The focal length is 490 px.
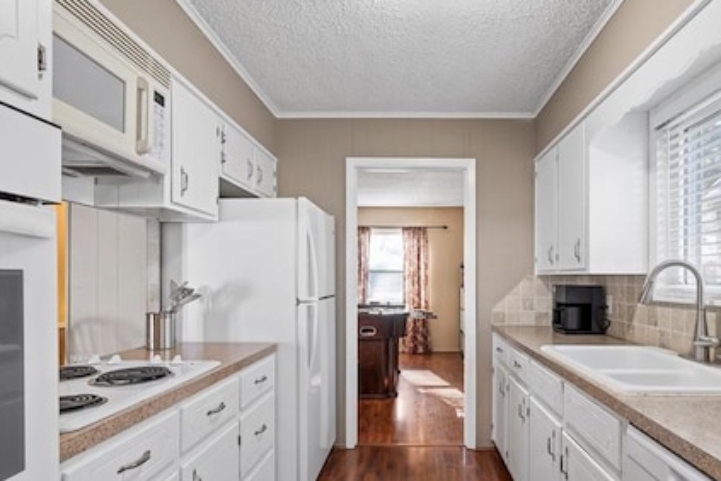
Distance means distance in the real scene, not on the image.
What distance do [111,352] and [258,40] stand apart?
1662 mm

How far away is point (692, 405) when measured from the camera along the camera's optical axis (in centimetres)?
117

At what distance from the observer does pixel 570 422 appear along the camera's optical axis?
5.57 feet

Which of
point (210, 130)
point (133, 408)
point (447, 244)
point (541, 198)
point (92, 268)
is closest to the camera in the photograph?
point (133, 408)

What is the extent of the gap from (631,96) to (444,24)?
94cm

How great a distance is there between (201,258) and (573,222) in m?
2.00

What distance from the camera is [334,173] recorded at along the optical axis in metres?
3.70

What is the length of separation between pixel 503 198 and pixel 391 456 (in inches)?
78.6

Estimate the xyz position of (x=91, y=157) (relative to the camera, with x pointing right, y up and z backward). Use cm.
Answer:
(-84, 25, -170)

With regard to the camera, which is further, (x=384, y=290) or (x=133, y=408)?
(x=384, y=290)

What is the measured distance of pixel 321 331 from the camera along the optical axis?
3.07m

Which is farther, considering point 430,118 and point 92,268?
point 430,118

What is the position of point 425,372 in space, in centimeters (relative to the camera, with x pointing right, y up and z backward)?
(88, -176, -635)

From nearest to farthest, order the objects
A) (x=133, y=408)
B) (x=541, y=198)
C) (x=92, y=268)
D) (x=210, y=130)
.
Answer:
(x=133, y=408)
(x=92, y=268)
(x=210, y=130)
(x=541, y=198)

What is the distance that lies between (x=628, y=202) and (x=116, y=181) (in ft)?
7.55

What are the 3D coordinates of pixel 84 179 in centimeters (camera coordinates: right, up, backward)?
(-103, 22, -203)

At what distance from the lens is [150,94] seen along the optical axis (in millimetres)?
1944

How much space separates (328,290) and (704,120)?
229 centimetres

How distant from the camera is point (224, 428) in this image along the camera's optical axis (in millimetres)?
1962

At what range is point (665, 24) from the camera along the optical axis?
170 cm

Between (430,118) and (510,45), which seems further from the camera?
(430,118)

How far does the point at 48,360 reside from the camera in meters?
0.96

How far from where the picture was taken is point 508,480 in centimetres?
286
